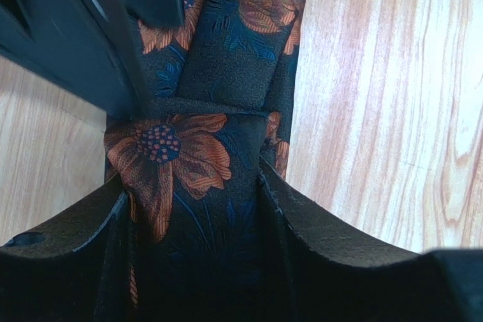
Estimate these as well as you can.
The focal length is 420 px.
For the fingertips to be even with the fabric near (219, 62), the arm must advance 2.9 centimetres.
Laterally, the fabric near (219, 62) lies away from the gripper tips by 0.7 centimetres to the right.
